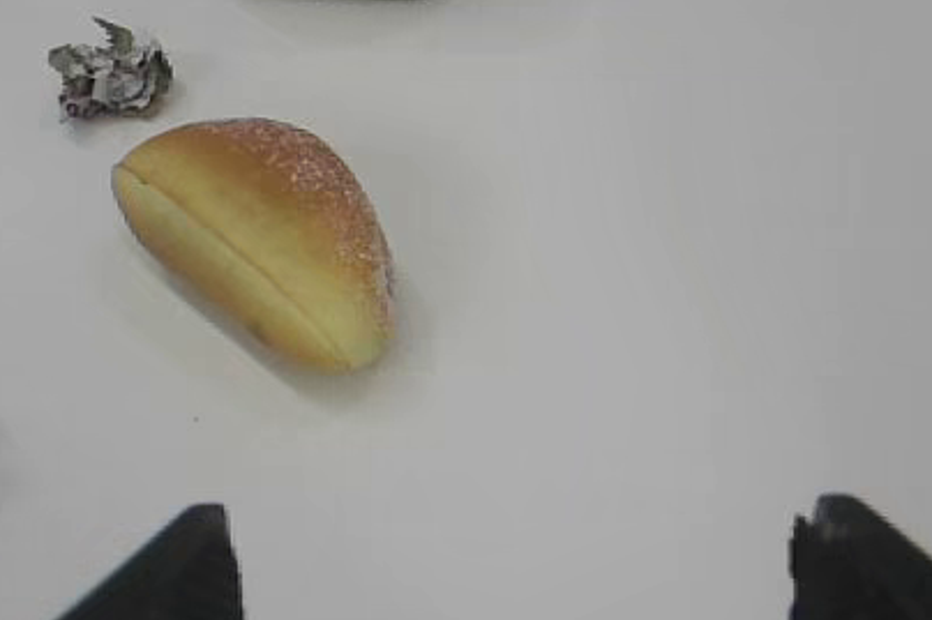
<question>What is the true length of the bread at x=259, y=238, not its size in pixels? Reply in plain English.</question>
<answer>Roughly 103 mm at its longest.</answer>
<question>Estimate the bread at x=259, y=238's real width, not how big it looks in the image. Reply in plain English.</question>
<answer>It's about 66 mm across.</answer>
<question>How far into the scene is the bread at x=259, y=238, counting from the camera? Reply in plain English.</question>
<answer>Around 361 mm.</answer>
